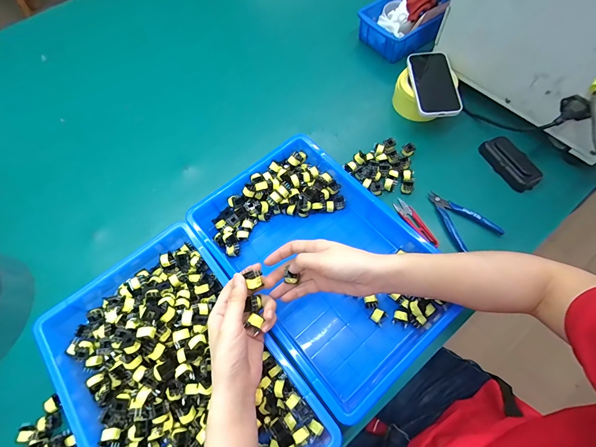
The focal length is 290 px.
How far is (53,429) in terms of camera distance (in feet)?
1.29

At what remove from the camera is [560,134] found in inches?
19.59

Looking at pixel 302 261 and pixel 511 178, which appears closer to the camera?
pixel 302 261

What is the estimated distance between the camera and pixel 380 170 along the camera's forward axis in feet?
1.71

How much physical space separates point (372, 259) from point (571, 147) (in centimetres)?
45.4

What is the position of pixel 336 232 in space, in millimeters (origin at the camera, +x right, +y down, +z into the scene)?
(65, 15, 498)

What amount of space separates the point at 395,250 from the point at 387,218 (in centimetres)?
6.4

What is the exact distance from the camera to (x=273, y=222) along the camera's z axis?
0.50 meters

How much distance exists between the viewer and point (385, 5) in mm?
620

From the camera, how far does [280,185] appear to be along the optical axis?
1.540ft

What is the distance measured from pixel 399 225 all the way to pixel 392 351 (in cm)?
17.8

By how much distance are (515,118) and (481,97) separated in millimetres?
72

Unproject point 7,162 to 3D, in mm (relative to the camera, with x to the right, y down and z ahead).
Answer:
(-625, -132, 630)

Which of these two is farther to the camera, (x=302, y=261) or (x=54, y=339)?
(x=54, y=339)

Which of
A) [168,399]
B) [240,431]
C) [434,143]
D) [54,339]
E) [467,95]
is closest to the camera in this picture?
[240,431]

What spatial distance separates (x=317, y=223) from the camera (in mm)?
498

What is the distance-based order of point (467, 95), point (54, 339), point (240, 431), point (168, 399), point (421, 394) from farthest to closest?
point (467, 95) → point (421, 394) → point (54, 339) → point (168, 399) → point (240, 431)

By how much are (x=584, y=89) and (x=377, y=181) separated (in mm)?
303

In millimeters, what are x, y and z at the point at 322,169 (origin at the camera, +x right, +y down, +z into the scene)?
(43, -93, 507)

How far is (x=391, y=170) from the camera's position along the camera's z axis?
1.697 feet

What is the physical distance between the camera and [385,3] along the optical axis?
617mm

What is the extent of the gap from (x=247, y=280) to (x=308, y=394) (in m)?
0.15
